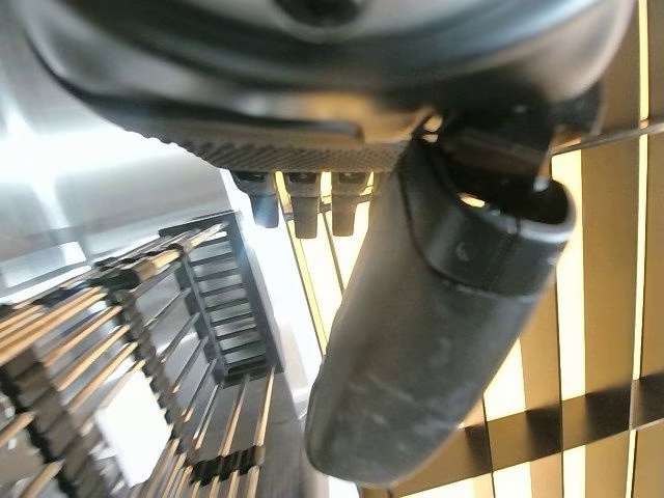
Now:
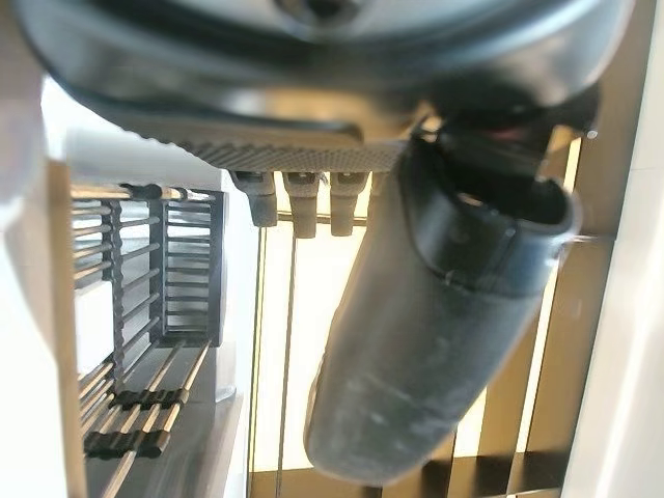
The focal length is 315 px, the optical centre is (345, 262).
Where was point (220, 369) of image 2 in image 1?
[294, 387]
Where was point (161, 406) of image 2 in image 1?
[238, 472]
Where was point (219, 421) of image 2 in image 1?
hidden
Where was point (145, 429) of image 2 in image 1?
out of view
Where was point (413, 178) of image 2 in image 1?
on the gripper
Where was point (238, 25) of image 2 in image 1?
on the gripper
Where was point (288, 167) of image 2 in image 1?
on the gripper
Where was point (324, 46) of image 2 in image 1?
on the gripper
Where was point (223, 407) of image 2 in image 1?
hidden
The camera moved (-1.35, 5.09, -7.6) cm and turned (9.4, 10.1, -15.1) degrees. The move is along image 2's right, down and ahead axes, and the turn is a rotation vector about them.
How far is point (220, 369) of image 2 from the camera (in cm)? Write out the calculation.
Same point in image 1: (294, 387)
Lens distortion: small
With the camera's turn undone = (294, 387) rotated by (-9.4, -10.1, 15.1) degrees = (185, 432)
Parallax in y = 432 - 369 = 63 px
Pixels from centre = 432 - 262 = 170 px
Depth = (focal length * move down - pixels from centre * move ahead) / parallax = (315 * 5.09 - 170 * (-7.6)) / 63 = (1603.35 - (-1292)) / 63 = 2895.35 / 63 = 46.0 cm
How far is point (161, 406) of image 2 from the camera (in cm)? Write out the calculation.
Same point in image 1: (238, 472)
Lens distortion: small
With the camera's turn undone = (238, 472) rotated by (-9.4, -10.1, 15.1) degrees = (77, 531)
Parallax in y = 531 - 406 = 125 px
Pixels from centre = 531 - 262 = 269 px
Depth = (focal length * move down - pixels from centre * move ahead) / parallax = (315 * 5.09 - 269 * (-7.6)) / 125 = (1603.35 - (-2044.4)) / 125 = 3647.75 / 125 = 29.2 cm
